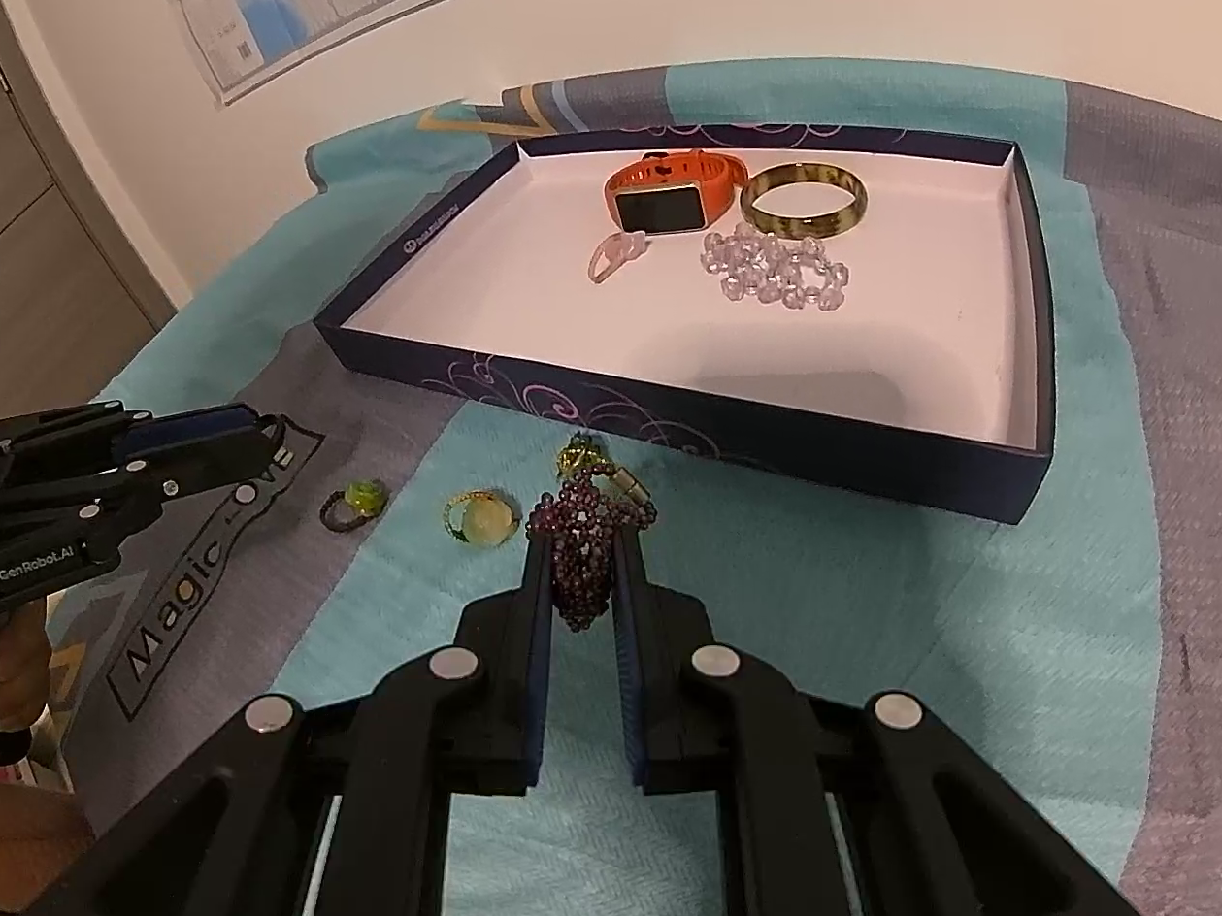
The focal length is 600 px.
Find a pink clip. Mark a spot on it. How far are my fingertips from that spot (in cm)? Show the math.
Where the fingertips would meet: at (582, 567), depth: about 12.9 cm
Pink clip: at (619, 246), depth: about 27.6 cm
Forward = object depth - fingertip depth = 27.6 - 12.9 = 14.7 cm
Right of the fingertips: about 1.9 cm
Down from the fingertips: about -11.1 cm
Total distance = sqrt(forward^2 + right^2 + down^2) = sqrt(14.7^2 + 1.9^2 + (-11.1)^2) = 18.5 cm
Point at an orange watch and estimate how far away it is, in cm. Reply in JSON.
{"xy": [662, 194], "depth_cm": 26.3}
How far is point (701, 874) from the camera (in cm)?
10.1
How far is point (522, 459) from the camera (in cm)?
20.9
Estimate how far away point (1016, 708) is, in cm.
9.9
